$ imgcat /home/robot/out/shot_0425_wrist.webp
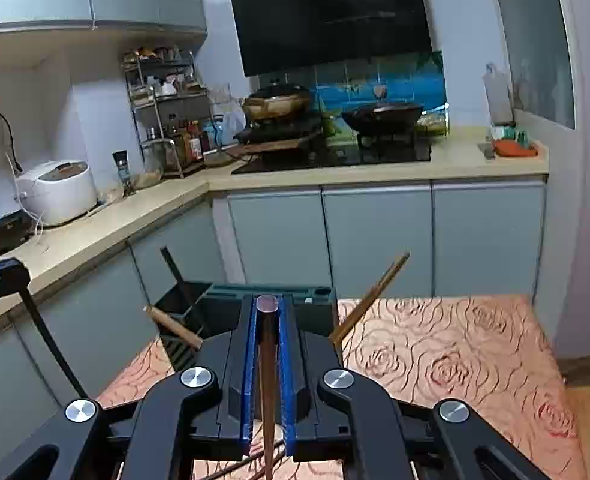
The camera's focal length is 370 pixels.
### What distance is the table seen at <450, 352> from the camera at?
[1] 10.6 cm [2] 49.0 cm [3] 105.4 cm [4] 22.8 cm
2

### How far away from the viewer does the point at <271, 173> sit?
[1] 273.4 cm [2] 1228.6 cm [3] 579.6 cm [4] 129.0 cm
4

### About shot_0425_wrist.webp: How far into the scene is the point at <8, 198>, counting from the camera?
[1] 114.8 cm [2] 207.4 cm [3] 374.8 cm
1

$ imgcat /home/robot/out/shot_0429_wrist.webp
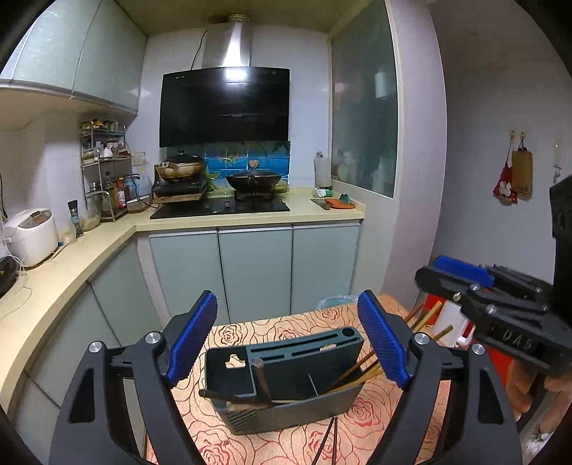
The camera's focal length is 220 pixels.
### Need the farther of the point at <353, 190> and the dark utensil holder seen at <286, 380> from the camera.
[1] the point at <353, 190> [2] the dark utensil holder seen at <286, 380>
1

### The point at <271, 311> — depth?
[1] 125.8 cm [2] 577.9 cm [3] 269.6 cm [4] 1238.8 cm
1

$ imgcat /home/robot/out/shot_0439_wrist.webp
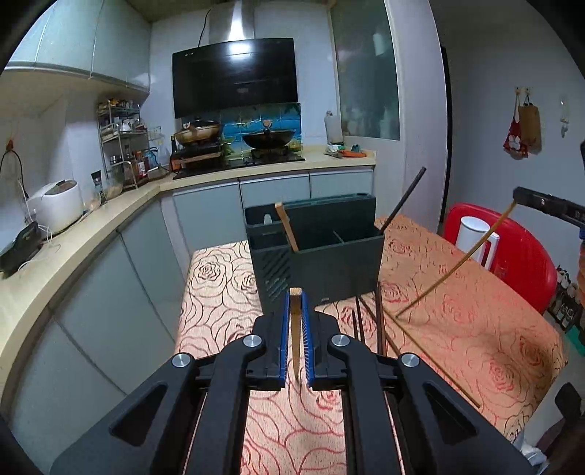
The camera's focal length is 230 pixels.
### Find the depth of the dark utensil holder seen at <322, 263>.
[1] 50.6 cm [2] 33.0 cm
2

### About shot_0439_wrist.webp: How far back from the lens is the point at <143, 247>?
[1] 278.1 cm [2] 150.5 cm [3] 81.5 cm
3

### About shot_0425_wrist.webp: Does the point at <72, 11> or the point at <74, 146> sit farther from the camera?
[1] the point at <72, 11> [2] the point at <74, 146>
2

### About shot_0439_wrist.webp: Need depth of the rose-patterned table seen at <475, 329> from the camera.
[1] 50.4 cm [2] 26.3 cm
2

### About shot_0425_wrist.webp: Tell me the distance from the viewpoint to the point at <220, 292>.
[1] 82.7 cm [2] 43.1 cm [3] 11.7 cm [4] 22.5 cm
2

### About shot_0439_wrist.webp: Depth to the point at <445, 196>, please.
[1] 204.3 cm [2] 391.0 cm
1

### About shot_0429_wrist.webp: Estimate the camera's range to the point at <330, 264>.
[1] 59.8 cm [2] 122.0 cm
2

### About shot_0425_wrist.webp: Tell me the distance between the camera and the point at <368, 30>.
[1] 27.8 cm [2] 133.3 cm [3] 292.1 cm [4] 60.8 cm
2

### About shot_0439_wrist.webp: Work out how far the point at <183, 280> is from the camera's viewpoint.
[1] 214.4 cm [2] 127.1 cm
2

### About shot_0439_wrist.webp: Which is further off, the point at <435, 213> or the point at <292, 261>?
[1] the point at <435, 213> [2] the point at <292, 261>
1

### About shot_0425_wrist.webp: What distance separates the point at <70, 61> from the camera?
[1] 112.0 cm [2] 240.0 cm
1

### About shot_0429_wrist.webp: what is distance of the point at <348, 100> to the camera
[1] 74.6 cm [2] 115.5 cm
2

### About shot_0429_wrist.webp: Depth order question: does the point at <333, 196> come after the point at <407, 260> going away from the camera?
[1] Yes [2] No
1

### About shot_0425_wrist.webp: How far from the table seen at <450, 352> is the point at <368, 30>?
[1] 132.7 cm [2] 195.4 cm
1

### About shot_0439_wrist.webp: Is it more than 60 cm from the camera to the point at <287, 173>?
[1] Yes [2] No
1

